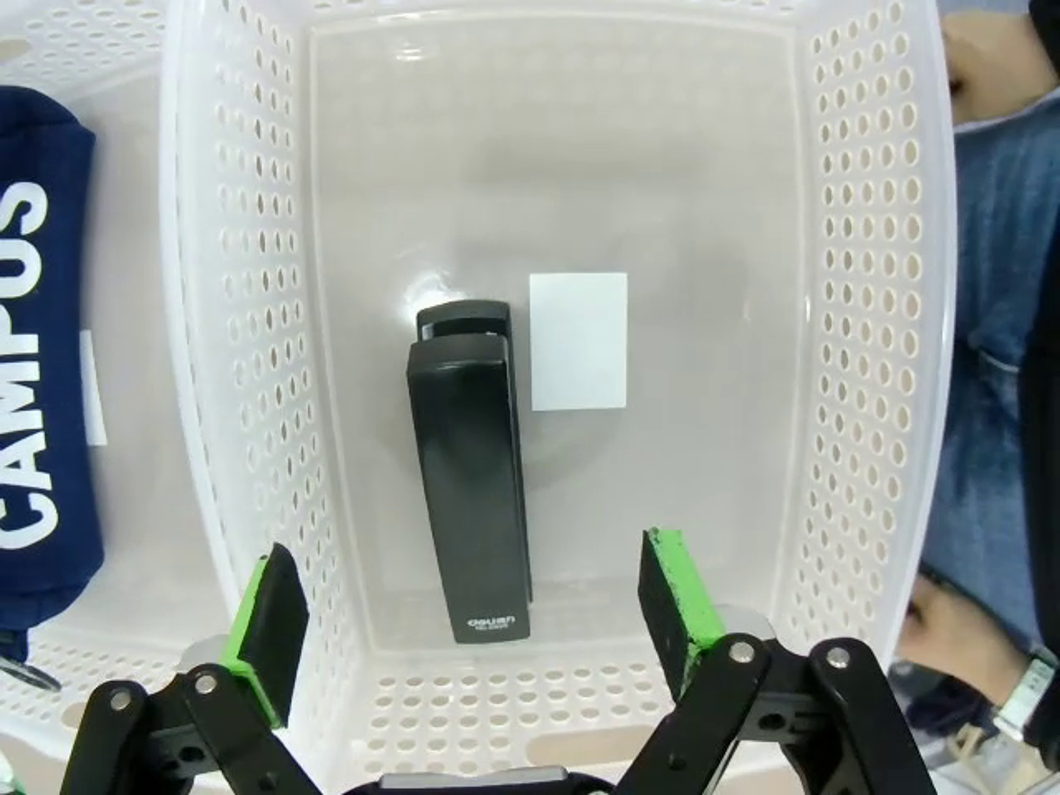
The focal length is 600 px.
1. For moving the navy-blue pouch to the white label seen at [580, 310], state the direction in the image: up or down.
up
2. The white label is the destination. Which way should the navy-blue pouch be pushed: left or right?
right
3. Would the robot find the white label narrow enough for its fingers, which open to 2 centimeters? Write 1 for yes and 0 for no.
0
